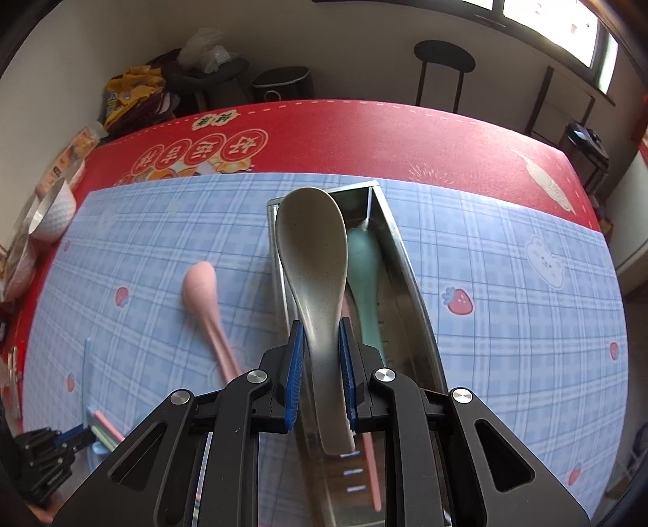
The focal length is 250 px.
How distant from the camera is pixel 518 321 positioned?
0.171 m

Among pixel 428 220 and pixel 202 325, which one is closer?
pixel 202 325

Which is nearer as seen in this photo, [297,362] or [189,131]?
[297,362]

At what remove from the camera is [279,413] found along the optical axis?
0.064 m

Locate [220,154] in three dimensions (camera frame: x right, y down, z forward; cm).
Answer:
(-14.4, -16.6, 31.5)

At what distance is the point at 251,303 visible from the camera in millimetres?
207

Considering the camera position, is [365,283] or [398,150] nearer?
[365,283]

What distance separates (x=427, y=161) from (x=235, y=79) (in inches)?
40.77

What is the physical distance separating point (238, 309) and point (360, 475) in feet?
0.550

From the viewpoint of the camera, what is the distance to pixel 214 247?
0.238 meters

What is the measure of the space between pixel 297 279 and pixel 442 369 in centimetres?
10.3

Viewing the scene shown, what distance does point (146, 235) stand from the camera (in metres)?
0.260

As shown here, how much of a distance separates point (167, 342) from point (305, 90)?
0.987 meters

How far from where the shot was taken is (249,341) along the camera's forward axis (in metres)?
0.192

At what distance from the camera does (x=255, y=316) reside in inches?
7.92

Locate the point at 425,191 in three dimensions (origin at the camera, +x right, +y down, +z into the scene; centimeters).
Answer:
(11.4, -8.4, 24.5)

